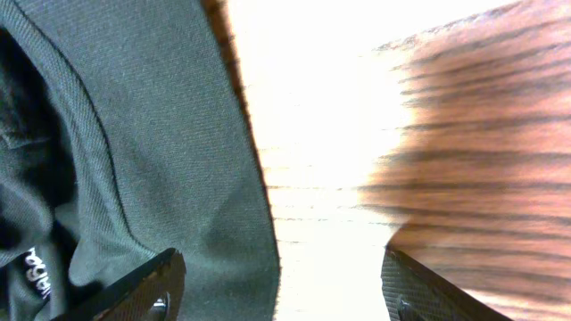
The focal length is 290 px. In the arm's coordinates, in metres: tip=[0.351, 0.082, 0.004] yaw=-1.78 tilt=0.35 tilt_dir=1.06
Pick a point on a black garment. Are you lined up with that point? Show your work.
Black garment: pixel (129, 177)
Where the gripper would land: (297, 237)
Offset right in the image: about -0.068 m
Offset up in the image: about 0.019 m
Image right, in the arm's axes = (cos(yaw), sin(yaw)) = (cos(-1.78), sin(-1.78)) = (-0.208, -0.978)
Image up, in the arm's axes = (-sin(yaw), cos(yaw)) = (0.978, -0.208)
Move = offset right * image right + offset up * image up = -0.068 * (-0.208, -0.978) + 0.019 * (0.978, -0.208) = (0.033, 0.063) m
New position = tip + move = (0.351, 0.082) + (0.033, 0.063) = (0.384, 0.145) m
Distance to move = sqrt(0.033^2 + 0.063^2) = 0.071 m
Lined up (within 0.02 m)? 0.071 >= 0.02, so no
